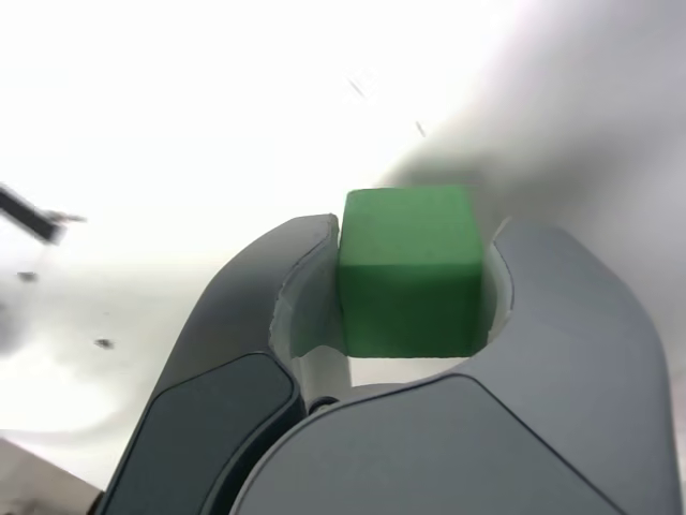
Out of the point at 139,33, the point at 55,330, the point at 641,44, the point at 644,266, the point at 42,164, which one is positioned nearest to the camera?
the point at 641,44

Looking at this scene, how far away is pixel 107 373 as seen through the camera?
1.057 ft

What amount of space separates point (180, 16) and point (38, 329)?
0.842 feet

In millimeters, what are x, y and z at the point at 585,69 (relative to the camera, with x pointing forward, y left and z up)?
(161, -96, 73)

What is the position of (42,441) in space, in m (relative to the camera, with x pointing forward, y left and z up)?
(0.400, 0.288, -0.177)

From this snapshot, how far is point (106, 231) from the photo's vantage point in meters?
0.244

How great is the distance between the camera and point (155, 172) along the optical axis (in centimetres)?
21.7

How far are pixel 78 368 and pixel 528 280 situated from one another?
354 millimetres

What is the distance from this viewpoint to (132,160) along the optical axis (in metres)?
0.216

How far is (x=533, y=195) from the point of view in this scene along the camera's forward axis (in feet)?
0.629

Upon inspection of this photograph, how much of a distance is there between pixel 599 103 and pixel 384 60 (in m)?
0.088

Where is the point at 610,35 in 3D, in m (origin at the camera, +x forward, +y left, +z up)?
(0.154, -0.101, 0.083)

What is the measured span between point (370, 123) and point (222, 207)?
9.0 cm

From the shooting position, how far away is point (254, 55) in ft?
0.584

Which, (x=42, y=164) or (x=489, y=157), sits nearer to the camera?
(x=489, y=157)

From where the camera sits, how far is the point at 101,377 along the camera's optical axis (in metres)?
0.326

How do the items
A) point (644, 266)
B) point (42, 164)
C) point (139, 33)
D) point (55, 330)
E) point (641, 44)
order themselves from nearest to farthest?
1. point (641, 44)
2. point (139, 33)
3. point (644, 266)
4. point (42, 164)
5. point (55, 330)

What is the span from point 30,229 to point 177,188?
110 mm

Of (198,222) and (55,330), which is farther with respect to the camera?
(55,330)

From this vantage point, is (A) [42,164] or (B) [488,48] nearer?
(B) [488,48]

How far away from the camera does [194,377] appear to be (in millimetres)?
72

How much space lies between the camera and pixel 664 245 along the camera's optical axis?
0.194 meters

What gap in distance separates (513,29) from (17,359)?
0.405m
